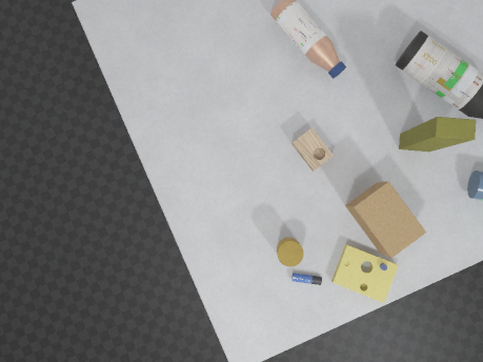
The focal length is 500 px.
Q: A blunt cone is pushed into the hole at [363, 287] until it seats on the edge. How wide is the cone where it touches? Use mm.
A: 13mm
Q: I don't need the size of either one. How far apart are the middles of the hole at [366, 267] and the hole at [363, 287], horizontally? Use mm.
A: 34mm
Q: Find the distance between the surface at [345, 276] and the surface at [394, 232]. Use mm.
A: 124mm
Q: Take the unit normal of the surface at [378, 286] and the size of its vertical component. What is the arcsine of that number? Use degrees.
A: 90 degrees
